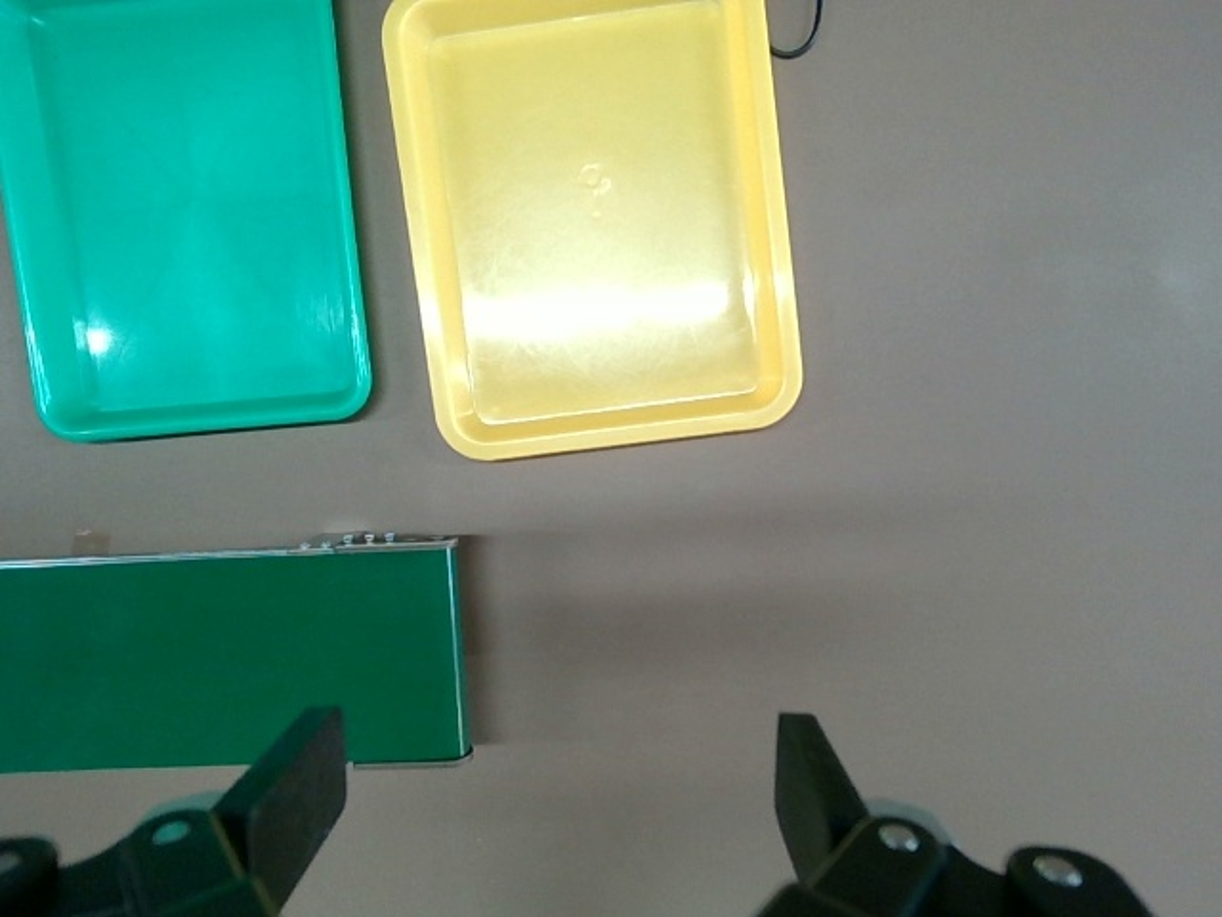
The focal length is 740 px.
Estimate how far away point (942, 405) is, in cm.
54.7
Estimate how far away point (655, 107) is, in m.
0.532
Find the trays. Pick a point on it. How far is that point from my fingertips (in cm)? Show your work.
Where the fingertips would meet: at (567, 730), depth ≈ 16.4 cm
Trays: at (592, 230), depth ≈ 54.2 cm
Forward = object depth - fingertip depth = 54.2 - 16.4 = 37.8 cm
Right of the fingertips ≈ -0.6 cm
Down from the fingertips ≈ -22.9 cm
Straight-line distance = sqrt(forward^2 + right^2 + down^2) = sqrt(37.8^2 + (-0.6)^2 + (-22.9)^2) = 44.2 cm
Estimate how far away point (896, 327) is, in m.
0.542
